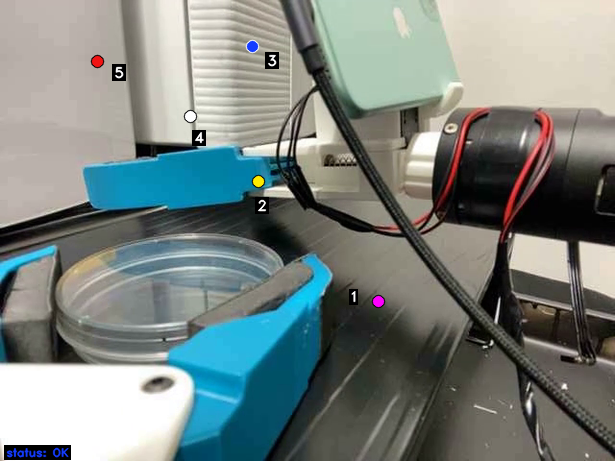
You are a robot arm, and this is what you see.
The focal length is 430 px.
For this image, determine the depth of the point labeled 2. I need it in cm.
25 centimetres
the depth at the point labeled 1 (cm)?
21 centimetres
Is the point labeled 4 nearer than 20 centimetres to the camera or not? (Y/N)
N
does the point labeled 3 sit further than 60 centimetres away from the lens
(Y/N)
N
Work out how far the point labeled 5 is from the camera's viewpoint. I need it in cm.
33 centimetres
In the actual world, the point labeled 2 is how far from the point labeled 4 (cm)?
18 centimetres
